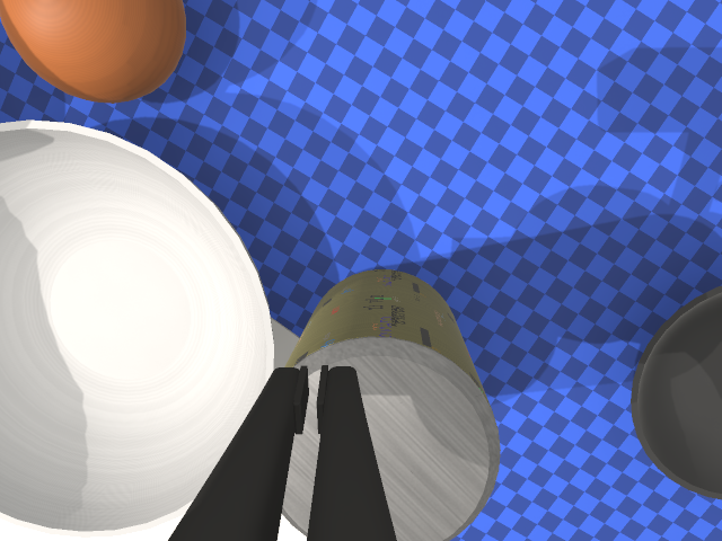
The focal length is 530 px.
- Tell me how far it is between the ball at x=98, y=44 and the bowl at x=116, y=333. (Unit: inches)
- I'd say 5.5 inches.
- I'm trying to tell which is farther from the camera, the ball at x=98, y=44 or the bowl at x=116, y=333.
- The bowl, it's more distant.
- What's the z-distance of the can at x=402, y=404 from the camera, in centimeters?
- Around 15.3 centimeters.
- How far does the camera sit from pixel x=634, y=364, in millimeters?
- Around 262 millimeters.
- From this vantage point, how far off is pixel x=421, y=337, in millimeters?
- The depth is 161 millimeters.
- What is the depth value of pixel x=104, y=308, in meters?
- Maybe 0.266 meters.
